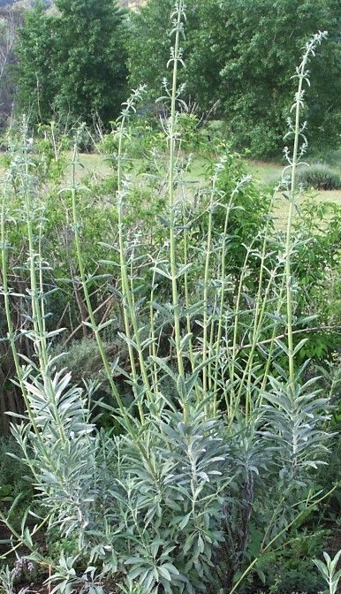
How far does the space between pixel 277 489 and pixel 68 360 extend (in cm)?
161

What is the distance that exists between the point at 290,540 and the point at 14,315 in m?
2.32

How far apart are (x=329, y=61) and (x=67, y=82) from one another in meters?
11.7

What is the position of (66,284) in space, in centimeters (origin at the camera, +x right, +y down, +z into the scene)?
(-66, -8, 438)

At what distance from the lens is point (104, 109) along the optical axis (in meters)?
31.3

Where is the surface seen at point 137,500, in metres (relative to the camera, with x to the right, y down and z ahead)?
(-0.12, 0.71, 2.43)

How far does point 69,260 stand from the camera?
422 cm

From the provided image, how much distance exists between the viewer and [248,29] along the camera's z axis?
2902cm

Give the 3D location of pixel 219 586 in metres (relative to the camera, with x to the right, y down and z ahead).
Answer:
(0.19, 1.11, 2.66)

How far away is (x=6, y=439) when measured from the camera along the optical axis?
4023 mm

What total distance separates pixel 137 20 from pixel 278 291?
3089 cm

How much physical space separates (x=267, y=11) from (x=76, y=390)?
28772 millimetres

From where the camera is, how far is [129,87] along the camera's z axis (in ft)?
104

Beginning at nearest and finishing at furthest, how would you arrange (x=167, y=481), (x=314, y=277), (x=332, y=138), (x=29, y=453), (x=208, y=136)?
(x=167, y=481) < (x=29, y=453) < (x=314, y=277) < (x=208, y=136) < (x=332, y=138)

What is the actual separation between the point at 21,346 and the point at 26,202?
1.81m

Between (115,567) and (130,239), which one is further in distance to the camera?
(130,239)

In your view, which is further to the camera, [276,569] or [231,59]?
[231,59]

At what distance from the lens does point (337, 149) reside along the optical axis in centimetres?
2939

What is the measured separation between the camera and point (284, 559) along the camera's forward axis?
314 centimetres

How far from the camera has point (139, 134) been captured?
5.19 meters

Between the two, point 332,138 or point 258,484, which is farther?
point 332,138

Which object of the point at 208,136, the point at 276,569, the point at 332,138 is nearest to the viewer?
the point at 276,569

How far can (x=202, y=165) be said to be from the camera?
191 inches
